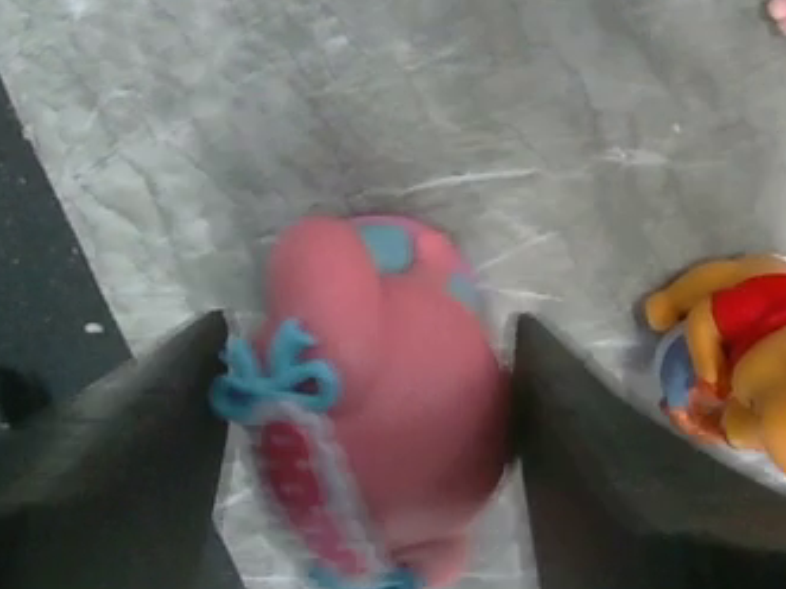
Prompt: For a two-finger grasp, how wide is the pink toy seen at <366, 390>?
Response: 1.4 inches

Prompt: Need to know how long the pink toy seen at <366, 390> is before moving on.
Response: 2.1 inches

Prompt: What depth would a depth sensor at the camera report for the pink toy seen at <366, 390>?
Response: 4.8 inches

